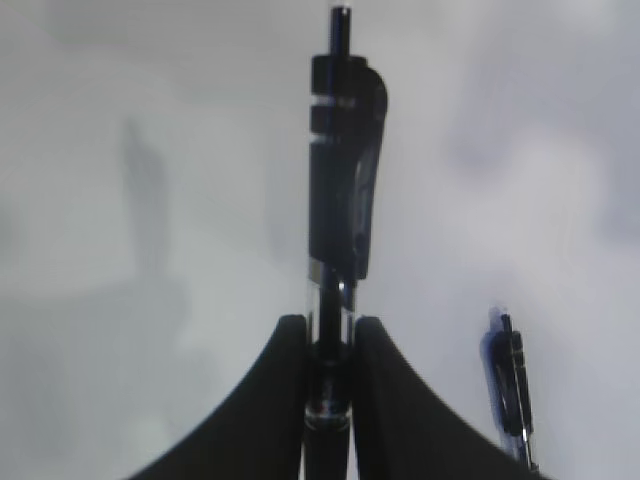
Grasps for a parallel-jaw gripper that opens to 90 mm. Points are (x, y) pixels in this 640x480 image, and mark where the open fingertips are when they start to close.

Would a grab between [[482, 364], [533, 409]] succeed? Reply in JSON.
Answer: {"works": false, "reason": "slips"}

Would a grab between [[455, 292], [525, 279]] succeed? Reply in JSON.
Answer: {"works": false, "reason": "misses"}

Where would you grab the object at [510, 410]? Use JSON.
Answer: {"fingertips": [[473, 394], [542, 379]]}

